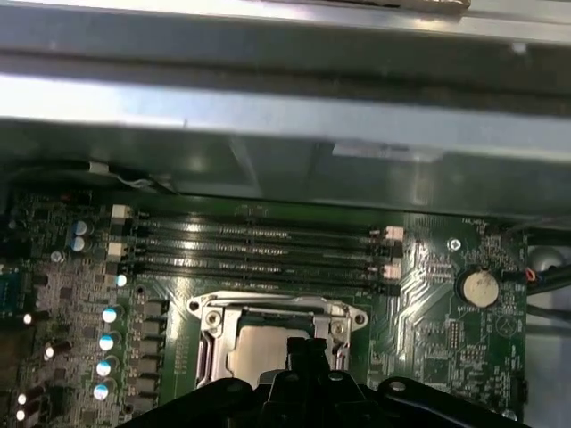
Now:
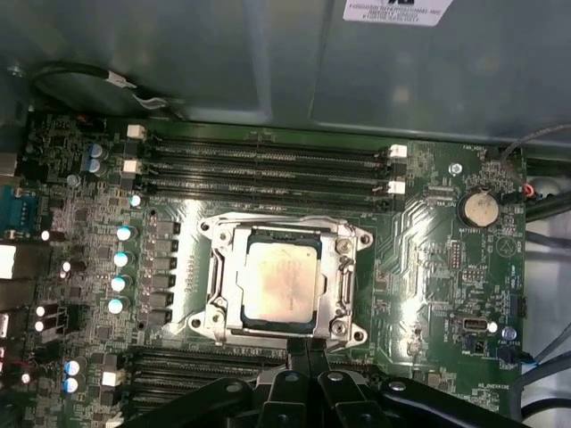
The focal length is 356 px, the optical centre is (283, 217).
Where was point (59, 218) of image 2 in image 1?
[43, 295]
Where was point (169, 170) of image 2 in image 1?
[156, 247]
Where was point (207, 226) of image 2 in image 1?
[196, 305]
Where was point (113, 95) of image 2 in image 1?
[96, 177]
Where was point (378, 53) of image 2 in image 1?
[372, 171]
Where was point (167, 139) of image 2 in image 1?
[154, 215]
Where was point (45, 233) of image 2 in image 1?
[28, 316]
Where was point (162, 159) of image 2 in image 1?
[149, 236]
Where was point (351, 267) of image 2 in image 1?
[344, 351]
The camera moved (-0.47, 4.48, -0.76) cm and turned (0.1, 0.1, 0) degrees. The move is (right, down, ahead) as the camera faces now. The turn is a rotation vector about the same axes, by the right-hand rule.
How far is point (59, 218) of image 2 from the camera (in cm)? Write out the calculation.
Match in image 1: (43, 295)
Lens distortion: small
With the camera's turn undone = (43, 295) rotated by (-0.1, -0.1, 0) degrees = (42, 296)
Parallax in y = 296 − 218 = 78 px
Pixels from centre = 296 − 217 = 79 px
Depth = (focal length × move down − pixels from centre × move ahead) / parallax = (356 × 4.48 − 79 × (-0.76)) / 78 = (1594.88 − (-60.04)) / 78 = 1654.92 / 78 = 21.2 cm
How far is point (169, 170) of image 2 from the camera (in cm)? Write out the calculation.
Match in image 1: (156, 247)
Lens distortion: small
With the camera's turn undone = (156, 247) rotated by (-0.1, -0.1, 0) degrees = (155, 248)
Parallax in y = 248 − 170 = 78 px
Pixels from centre = 248 − 217 = 31 px
Depth = (focal length × move down − pixels from centre × move ahead) / parallax = (356 × 4.48 − 31 × (-0.76)) / 78 = (1594.88 − (-23.56)) / 78 = 1618.44 / 78 = 20.7 cm
